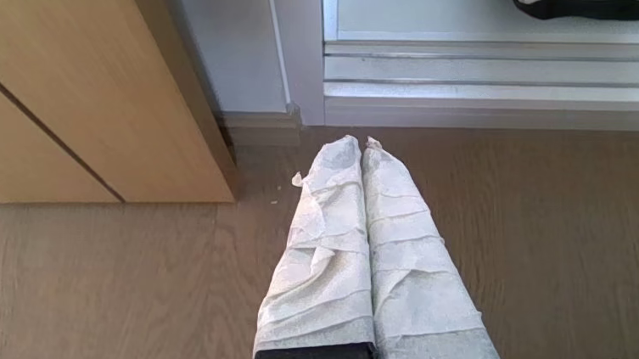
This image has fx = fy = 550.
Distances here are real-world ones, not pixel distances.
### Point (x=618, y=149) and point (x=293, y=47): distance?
roughly 49.7 cm

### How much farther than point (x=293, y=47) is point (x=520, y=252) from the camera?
roughly 11.6 cm

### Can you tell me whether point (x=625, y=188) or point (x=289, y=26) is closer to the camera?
point (x=289, y=26)

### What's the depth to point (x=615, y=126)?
roughly 79.4 cm

